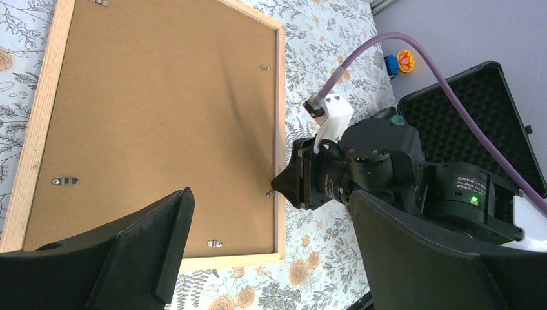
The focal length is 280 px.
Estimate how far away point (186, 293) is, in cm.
35.8
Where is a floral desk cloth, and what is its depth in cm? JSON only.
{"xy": [318, 281], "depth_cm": 49.6}
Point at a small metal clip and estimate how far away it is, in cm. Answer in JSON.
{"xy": [213, 243], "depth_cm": 39.1}
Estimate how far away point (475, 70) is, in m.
0.581
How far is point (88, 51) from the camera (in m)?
0.340
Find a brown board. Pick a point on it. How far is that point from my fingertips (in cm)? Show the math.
Where the fingertips would meet: at (270, 193), depth ≈ 14.9 cm
Brown board: at (166, 124), depth ≈ 38.1 cm
Forward = object depth - fingertip depth = 38.1 - 14.9 = 23.2 cm
Right of the fingertips ≈ -14.8 cm
Down from the fingertips ≈ -6.5 cm
Distance = √(forward² + right² + down²) = √(23.2² + (-14.8)² + (-6.5)²) = 28.3 cm
